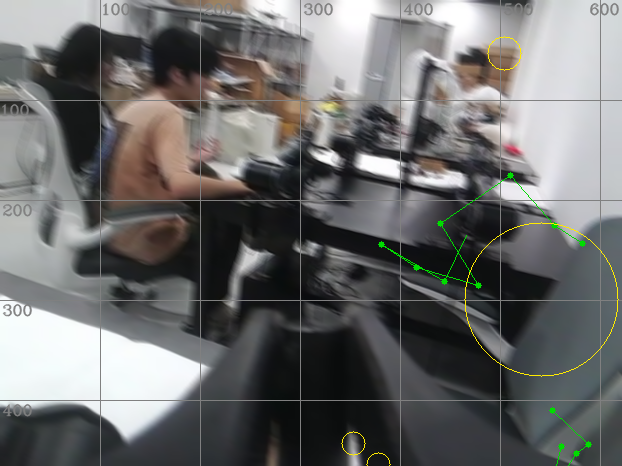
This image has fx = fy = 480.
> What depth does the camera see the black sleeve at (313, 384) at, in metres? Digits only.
0.1
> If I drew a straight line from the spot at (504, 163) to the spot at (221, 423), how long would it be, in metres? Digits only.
3.1
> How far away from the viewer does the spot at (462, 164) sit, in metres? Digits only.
2.7
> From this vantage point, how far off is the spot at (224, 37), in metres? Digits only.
6.2
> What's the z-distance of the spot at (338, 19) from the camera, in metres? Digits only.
6.7
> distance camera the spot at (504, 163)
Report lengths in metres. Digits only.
2.9
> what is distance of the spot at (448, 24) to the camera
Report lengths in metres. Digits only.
6.8
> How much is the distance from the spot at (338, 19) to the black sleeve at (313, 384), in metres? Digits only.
7.2
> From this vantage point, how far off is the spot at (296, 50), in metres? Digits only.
6.7
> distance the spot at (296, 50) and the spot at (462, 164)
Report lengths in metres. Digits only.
4.6
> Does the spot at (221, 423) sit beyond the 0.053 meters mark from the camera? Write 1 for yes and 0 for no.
1
